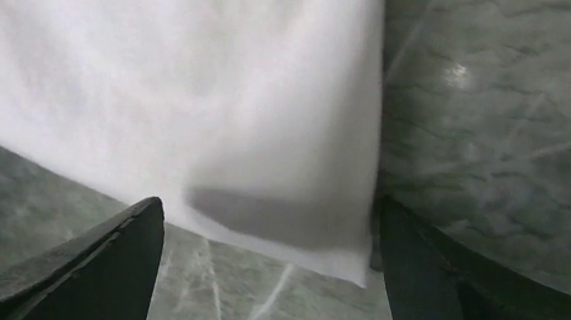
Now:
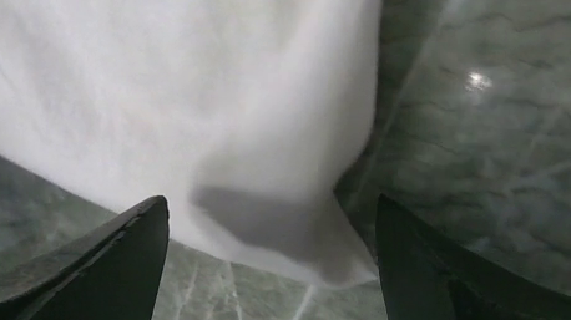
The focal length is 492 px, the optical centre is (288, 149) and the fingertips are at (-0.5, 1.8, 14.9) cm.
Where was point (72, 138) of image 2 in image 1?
[56, 116]
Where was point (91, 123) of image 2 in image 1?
[77, 101]
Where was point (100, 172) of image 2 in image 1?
[86, 151]
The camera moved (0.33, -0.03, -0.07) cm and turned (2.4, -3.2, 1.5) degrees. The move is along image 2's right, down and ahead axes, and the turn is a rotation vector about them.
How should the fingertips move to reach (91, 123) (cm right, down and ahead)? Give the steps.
In image 1: (77, 101)
Lens distortion: too large to triangulate
Depth ≈ 17.8 cm
Right of the camera = (x − centre x) × depth ÷ focal length = (91 − 288) × 17.8 ÷ 492 = -7.1 cm
Down from the camera = (y − centre y) × depth ÷ focal length = (123 − 149) × 17.8 ÷ 492 = -0.9 cm
Offset = (right, down, depth) − fingertips = (-7.1, -0.9, 17.8) − (-0.5, 1.8, 14.9) = (-6.6, -2.7, 2.9) cm
Would closing now pinch that exact spot? no
